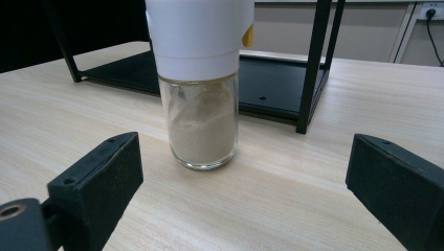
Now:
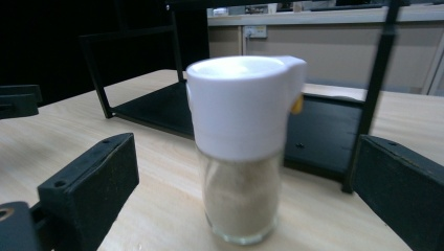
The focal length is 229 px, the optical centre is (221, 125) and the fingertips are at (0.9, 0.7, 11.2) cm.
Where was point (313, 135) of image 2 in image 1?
[274, 89]
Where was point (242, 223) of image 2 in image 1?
[202, 148]
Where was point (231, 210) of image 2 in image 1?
[193, 137]
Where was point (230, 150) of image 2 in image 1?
[188, 71]
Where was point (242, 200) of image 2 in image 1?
[202, 125]
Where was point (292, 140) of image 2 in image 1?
[256, 93]
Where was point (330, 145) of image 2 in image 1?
[288, 97]
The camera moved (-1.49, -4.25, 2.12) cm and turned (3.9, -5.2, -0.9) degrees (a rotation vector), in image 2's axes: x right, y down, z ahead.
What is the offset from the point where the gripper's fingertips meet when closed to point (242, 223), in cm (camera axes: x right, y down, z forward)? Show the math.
Same point in image 1: (202, 148)
Lens distortion: small
Corrected for the turn = (202, 148) rotated by (-3.9, 5.2, 0.9) degrees = (222, 164)
Shift in y = 164 - 223 = -59 px
Pixels from centre = 164 - 125 = 39 px
Depth = (focal length * move down - pixels from centre * move ahead) / shift = (229 * (-4.25) - 39 * 2.12) / (-59) = (-973.25 - 82.68) / (-59) = -1055.93 / (-59) = 17.9 cm
Right of the camera = (x - centre x) * depth / focal length = (242 - 221) * 17.9 / 229 = 1.6 cm
Down from the camera = (y - centre y) * depth / focal length = (223 - 125) * 17.9 / 229 = 7.7 cm
Offset = (right, down, depth) - fingertips = (1.6, 7.7, 17.9) - (0.9, 0.7, 11.2) = (0.7, 7.0, 6.7) cm
Is that point where the fingertips would close? no
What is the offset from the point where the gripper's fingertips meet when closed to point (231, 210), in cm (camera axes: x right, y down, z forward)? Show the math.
Same point in image 1: (193, 137)
Lens distortion: small
Corrected for the turn = (193, 137) rotated by (-3.9, 5.2, 0.9) degrees = (214, 152)
Shift in y = 152 - 210 = -58 px
Pixels from centre = 152 - 125 = 27 px
Depth = (focal length * move down - pixels from centre * move ahead) / shift = (229 * (-4.25) - 27 * 2.12) / (-58) = (-973.25 - 57.24) / (-58) = -1030.49 / (-58) = 17.8 cm
Right of the camera = (x - centre x) * depth / focal length = (231 - 221) * 17.8 / 229 = 0.8 cm
Down from the camera = (y - centre y) * depth / focal length = (210 - 125) * 17.8 / 229 = 6.6 cm
Offset = (right, down, depth) - fingertips = (0.8, 6.6, 17.8) - (0.9, 0.7, 11.2) = (-0.1, 5.9, 6.6) cm
Is that point where the fingertips would close? no
